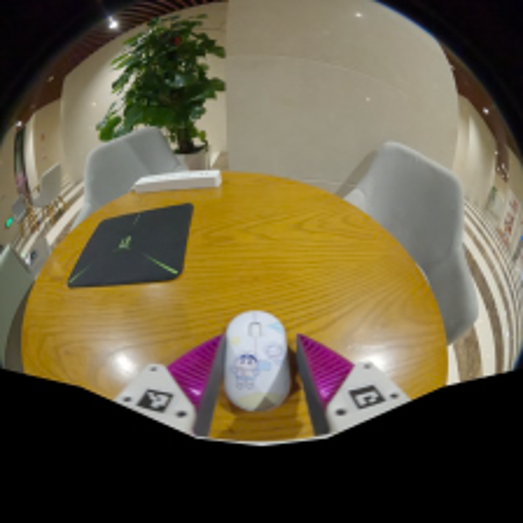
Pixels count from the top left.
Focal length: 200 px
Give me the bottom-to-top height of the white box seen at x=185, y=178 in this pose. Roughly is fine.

It's 0.03m tall.

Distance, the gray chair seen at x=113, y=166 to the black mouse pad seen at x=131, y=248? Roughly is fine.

~0.88m

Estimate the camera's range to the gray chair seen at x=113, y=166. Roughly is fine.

Maybe 0.78m.

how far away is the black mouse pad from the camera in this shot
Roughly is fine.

Its depth is about 0.30m.

